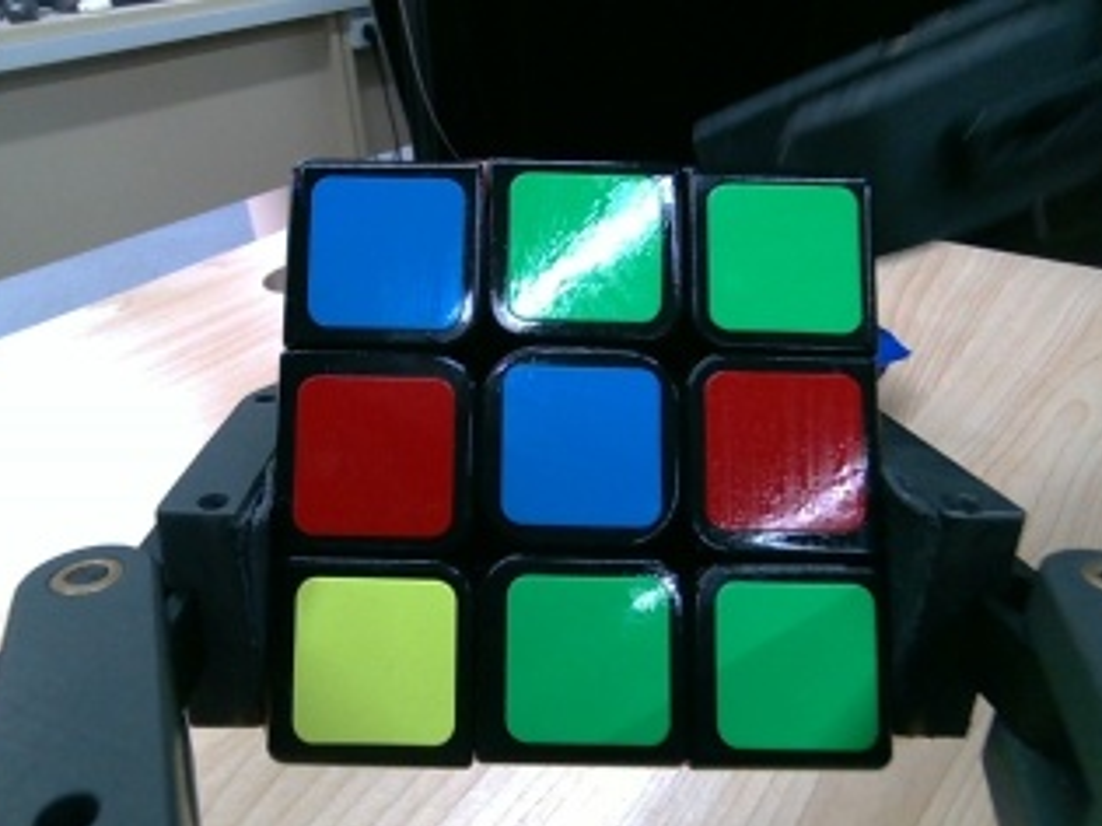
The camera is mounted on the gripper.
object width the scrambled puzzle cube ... 0.061 metres
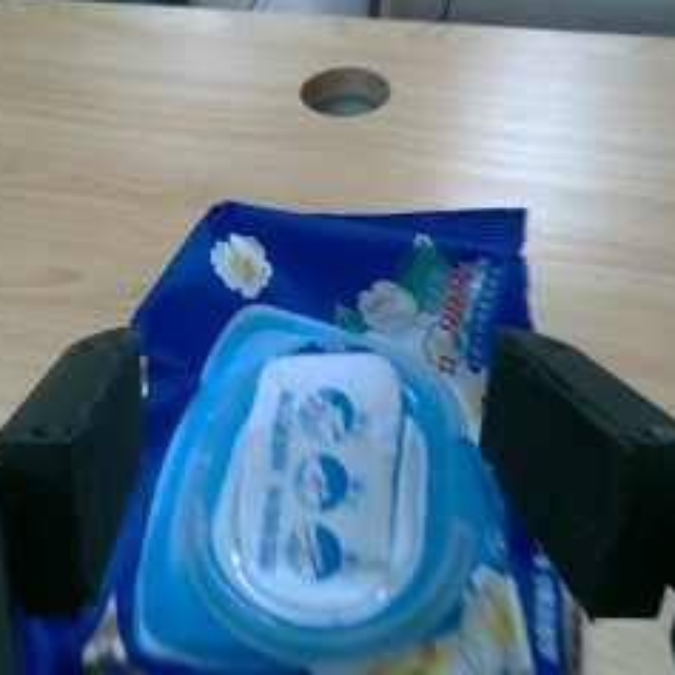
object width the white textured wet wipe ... 0.045 metres
